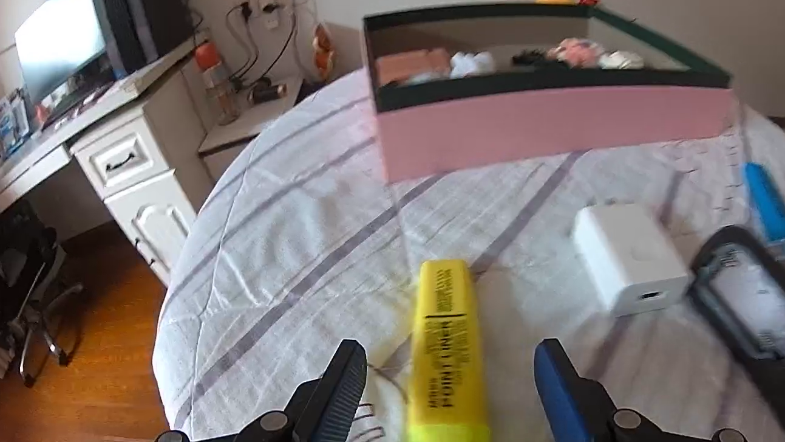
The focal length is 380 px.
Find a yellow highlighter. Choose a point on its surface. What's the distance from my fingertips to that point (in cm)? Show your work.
Where the fingertips would meet: pixel (447, 348), depth ≈ 13.1 cm
Yellow highlighter: pixel (447, 398), depth ≈ 10.6 cm
Forward = object depth - fingertip depth = 10.6 - 13.1 = -2.5 cm
Right of the fingertips ≈ 0.0 cm
Down from the fingertips ≈ 0.9 cm
Total distance = sqrt(forward^2 + right^2 + down^2) = sqrt((-2.5)^2 + 0.0^2 + 0.9^2) = 2.7 cm
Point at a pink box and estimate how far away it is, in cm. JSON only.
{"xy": [553, 124], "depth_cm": 21.7}
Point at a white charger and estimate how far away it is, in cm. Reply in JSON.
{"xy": [629, 256], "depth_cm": 14.4}
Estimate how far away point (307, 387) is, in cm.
8.8
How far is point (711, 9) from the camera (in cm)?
117.9
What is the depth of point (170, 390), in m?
0.130
